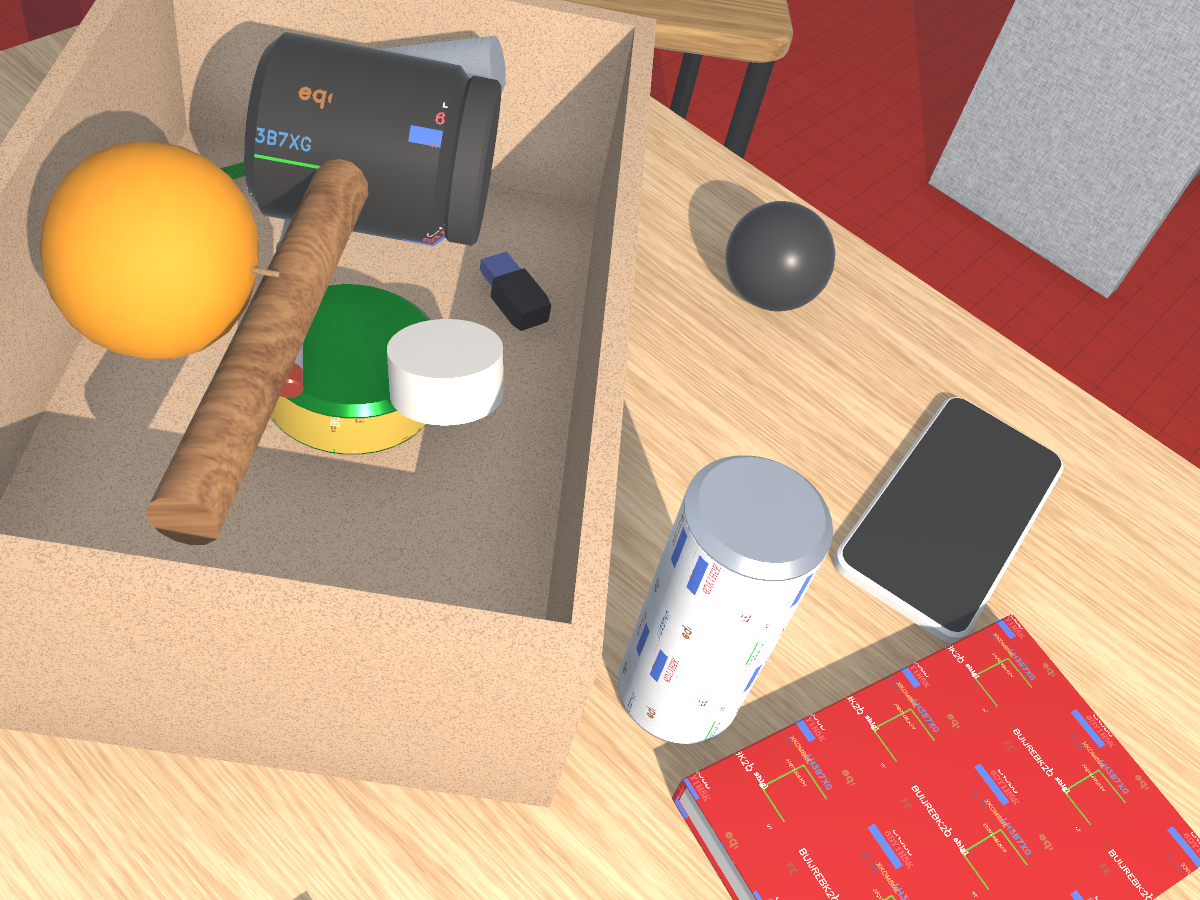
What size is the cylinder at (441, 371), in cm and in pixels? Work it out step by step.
Actual span ≈ 4.9 cm
Opposite edges: (388, 371), (502, 371)
Span in the image = 502 − 388 = 114 px
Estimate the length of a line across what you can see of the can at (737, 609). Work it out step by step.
Actual span ≈ 5.0 cm
Opposite edges: (657, 569), (782, 632)
Span in the image = √((782 − 657)² + (632 − 569)²) = 140 px
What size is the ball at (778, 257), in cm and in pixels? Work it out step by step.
Actual span ≈ 5.9 cm
Opposite edges: (755, 305), (804, 206)
Span in the image = √((804 − 755)² + (305 − 206)²) = 110 px
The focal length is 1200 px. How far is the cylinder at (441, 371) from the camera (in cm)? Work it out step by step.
Distance from the camera = focal length × actual span / span in the image = 1200 × 4.9 / 114 = 51.6 cm
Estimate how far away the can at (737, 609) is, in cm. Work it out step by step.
Distance from the camera = focal length × actual span / span in the image = 1200 × 5.0 / 140 = 42.9 cm
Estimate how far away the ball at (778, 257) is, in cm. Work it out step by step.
Distance from the camera = focal length × actual span / span in the image = 1200 × 5.9 / 110 = 64.4 cm
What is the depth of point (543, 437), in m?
0.59
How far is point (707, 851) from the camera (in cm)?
47.2
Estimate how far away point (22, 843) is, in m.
0.43
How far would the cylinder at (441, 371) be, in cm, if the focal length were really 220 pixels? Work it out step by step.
Distance from the camera = focal length × actual span / span in the image = 220 × 4.9 / 114 = 9.5 cm
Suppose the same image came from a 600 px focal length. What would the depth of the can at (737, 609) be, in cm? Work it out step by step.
Distance from the camera = focal length × actual span / span in the image = 600 × 5.0 / 140 = 21.4 cm
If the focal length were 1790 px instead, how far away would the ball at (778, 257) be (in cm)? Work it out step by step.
Distance from the camera = focal length × actual span / span in the image = 1790 × 5.9 / 110 = 96.0 cm
